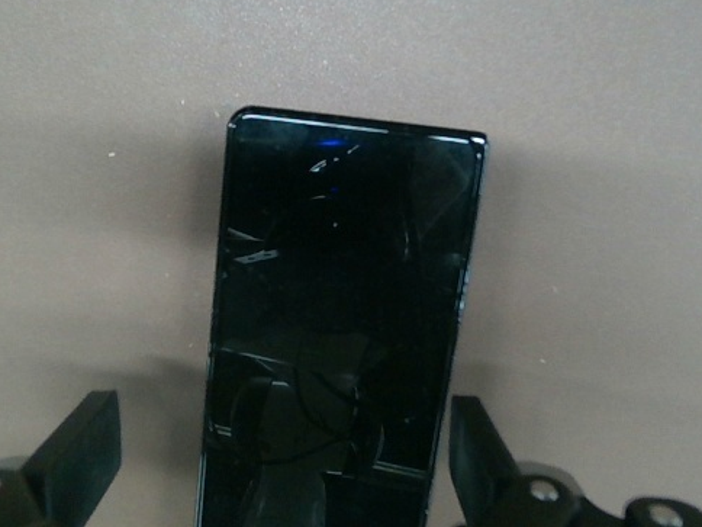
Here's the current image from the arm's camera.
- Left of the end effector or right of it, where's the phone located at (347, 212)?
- Right.
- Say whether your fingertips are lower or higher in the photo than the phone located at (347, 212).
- Lower.
